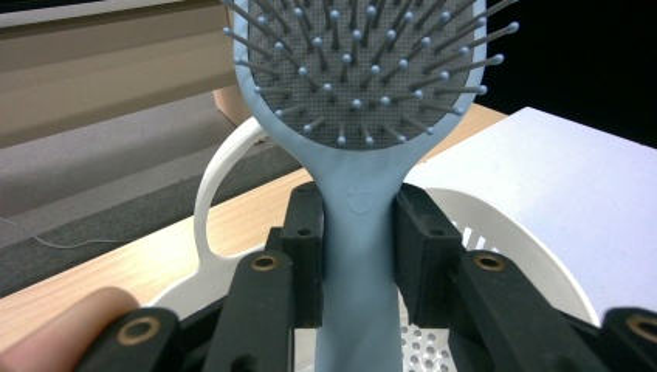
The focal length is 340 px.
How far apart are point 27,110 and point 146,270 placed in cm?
130.5

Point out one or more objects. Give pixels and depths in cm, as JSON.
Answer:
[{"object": "hairbrush", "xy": [360, 233], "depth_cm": 9.2}, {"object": "basket", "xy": [535, 248], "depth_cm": 14.0}]

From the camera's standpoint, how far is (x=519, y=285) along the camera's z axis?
2.50 inches

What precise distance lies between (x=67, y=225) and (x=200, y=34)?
936 mm

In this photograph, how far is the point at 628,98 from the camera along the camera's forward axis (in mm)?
770

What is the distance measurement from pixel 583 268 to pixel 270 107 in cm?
27.3

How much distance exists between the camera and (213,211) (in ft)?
1.18

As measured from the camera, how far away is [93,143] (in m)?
1.86

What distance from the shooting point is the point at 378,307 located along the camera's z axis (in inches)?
3.69

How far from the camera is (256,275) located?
6.7cm

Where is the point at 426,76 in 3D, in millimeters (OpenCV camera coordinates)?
(25, -28, 85)

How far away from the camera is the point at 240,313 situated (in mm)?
57

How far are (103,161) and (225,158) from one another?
196.2cm

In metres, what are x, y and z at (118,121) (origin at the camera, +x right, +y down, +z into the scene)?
(-1.299, -0.401, 2.063)

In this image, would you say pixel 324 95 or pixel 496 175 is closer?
pixel 324 95

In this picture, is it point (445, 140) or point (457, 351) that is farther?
point (445, 140)

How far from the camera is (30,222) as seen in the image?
1.37 metres

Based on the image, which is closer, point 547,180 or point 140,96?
point 547,180
